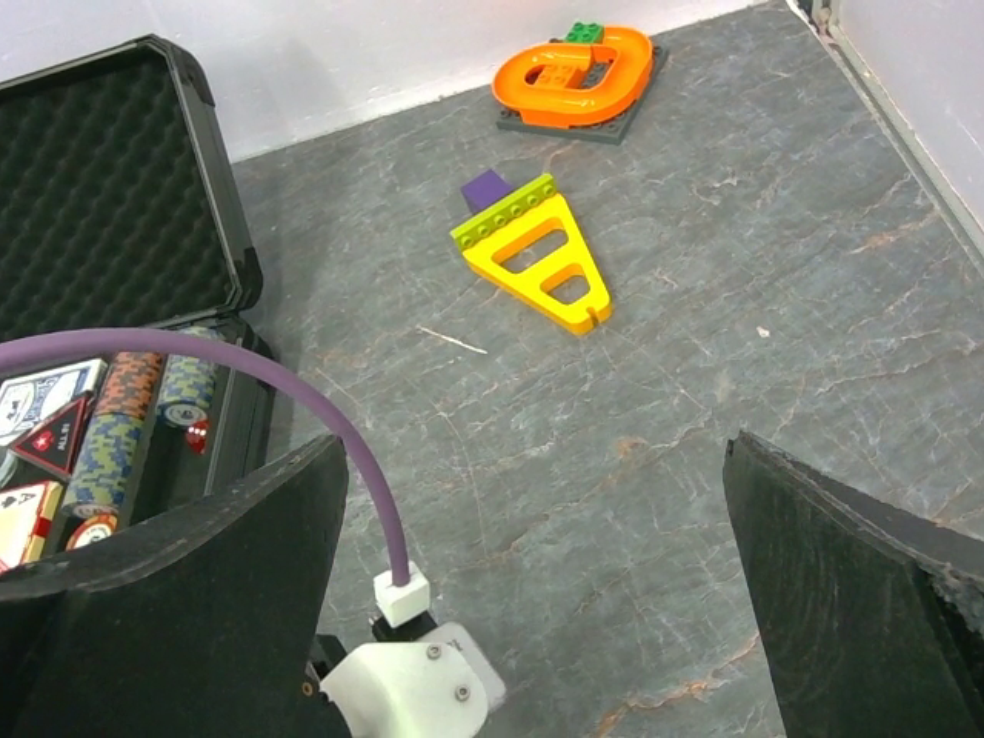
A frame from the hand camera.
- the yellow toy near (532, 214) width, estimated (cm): 7
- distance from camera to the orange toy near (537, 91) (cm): 61
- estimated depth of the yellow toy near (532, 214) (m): 0.54
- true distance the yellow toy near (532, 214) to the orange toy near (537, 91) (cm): 15
